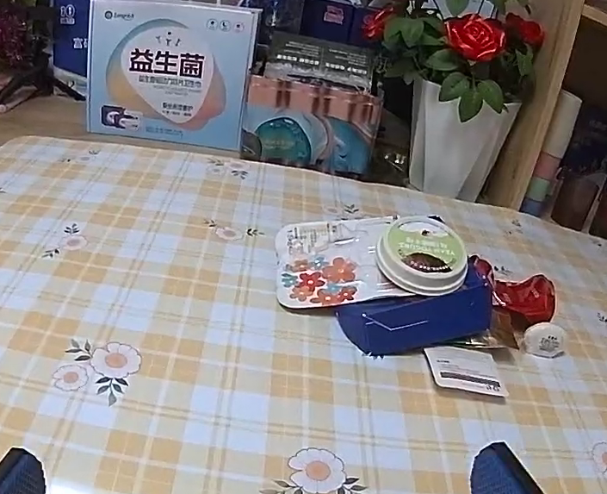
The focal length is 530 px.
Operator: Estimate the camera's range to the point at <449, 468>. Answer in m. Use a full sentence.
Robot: The z-distance from the camera to the point at <449, 468> is 0.352 m.
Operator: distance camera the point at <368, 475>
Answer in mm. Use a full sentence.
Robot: From the viewpoint of this photo, the point at <368, 475> is 335 mm away.
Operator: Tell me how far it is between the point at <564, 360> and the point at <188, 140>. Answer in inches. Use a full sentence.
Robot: Between the point at <564, 360> and the point at <188, 140>, the distance is 25.8 in.
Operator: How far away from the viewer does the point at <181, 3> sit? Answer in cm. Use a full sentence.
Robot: From the lens, the point at <181, 3> is about 75.1 cm away.
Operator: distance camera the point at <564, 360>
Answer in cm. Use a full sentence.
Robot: The z-distance from the camera to the point at <564, 360> is 49.4 cm.
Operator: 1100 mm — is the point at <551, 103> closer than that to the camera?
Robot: Yes.
